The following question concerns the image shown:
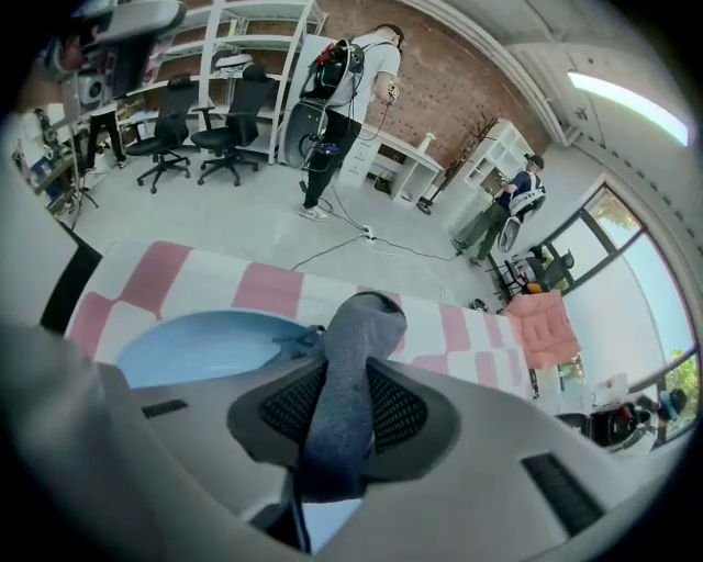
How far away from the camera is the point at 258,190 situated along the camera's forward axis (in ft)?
4.674

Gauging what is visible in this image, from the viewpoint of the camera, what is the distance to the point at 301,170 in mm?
1866

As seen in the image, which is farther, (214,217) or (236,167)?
(236,167)

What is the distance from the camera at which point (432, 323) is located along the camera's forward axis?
0.708 ft

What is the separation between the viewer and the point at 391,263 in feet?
5.035

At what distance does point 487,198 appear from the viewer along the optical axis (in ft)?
6.720

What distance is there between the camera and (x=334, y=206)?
168.2cm

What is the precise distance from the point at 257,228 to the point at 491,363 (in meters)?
1.487

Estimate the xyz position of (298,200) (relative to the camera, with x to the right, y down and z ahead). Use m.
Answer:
(-0.505, -0.771, 1.538)

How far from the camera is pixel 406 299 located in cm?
22.3

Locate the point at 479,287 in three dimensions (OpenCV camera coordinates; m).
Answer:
(1.832, 0.140, 1.968)

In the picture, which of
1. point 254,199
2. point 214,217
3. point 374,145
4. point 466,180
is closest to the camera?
point 214,217

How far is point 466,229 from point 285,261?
286.3 cm

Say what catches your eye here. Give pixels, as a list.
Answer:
- grey cloth (364, 324)

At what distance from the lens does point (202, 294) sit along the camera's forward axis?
134mm

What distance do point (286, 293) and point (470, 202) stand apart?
2.886m

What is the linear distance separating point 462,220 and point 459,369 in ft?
9.511

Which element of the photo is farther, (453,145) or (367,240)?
(453,145)
